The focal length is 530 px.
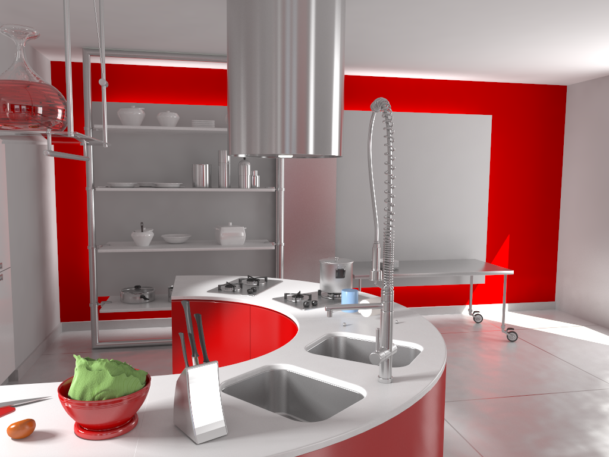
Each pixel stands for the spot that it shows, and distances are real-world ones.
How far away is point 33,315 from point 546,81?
5602mm

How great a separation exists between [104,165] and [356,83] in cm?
266

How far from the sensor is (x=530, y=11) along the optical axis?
3.36m

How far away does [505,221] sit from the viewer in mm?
6038

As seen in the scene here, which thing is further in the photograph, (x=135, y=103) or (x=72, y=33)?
(x=135, y=103)

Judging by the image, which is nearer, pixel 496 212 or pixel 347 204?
pixel 347 204

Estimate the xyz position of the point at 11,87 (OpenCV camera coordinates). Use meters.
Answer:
(-0.68, -0.33, 1.22)

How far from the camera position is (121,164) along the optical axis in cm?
488

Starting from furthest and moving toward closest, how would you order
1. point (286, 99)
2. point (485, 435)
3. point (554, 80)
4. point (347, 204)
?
point (554, 80), point (347, 204), point (485, 435), point (286, 99)

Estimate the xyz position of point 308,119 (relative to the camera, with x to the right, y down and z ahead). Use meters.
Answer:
(0.02, -0.55, 2.65)

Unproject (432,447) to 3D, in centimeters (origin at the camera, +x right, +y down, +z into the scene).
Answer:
(43, 73, 176)

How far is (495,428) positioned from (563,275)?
346 centimetres

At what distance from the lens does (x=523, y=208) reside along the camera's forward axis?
6067mm

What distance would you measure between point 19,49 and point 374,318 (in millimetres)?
1784

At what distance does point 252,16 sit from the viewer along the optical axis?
2.62 meters

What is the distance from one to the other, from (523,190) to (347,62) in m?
2.63

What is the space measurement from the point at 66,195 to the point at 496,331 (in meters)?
4.46

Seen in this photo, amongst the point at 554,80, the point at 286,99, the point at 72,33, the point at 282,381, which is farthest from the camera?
the point at 554,80

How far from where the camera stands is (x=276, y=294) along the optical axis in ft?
9.72

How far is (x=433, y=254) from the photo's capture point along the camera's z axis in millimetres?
5579

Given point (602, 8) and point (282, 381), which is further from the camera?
point (602, 8)

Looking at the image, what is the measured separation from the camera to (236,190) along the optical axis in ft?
14.9

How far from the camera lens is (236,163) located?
5.08m
